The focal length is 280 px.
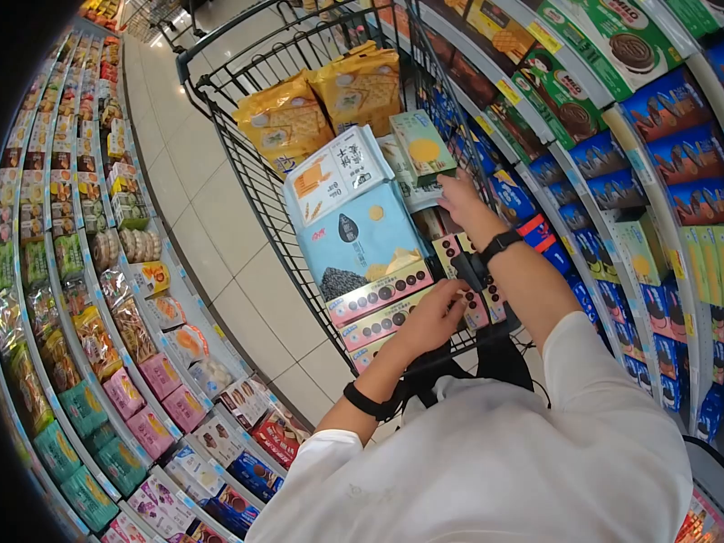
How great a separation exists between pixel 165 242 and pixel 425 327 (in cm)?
176.9

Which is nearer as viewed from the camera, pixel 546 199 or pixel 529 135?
pixel 529 135

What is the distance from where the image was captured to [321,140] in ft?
2.051

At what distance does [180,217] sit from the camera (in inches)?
60.01

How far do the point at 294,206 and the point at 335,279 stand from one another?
0.211 meters

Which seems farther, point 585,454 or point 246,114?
point 246,114

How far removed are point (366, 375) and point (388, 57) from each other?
1.969 feet

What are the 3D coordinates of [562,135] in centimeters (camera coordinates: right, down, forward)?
(48.9, -35.7, 50.3)

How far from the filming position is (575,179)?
0.557 m

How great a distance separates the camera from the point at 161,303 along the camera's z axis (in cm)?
134.1

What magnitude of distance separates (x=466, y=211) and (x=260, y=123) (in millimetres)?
455

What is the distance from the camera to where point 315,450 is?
12.59 inches

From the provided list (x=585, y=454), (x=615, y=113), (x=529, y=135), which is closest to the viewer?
(x=585, y=454)

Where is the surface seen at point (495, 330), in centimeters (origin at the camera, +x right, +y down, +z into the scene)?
(28.8, 12.9, 54.3)

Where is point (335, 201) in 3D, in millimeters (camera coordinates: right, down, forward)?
(-59, -151, 594)

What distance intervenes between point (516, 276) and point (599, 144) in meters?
0.442

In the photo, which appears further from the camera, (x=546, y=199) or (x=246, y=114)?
(x=546, y=199)

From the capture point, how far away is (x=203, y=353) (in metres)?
1.424

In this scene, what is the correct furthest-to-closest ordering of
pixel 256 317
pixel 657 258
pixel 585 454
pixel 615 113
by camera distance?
pixel 256 317
pixel 657 258
pixel 615 113
pixel 585 454

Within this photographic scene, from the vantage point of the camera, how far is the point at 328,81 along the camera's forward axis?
0.459 metres

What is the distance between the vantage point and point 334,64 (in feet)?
1.497

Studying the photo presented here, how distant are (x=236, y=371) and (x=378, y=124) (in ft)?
4.829

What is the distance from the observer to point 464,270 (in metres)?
0.424
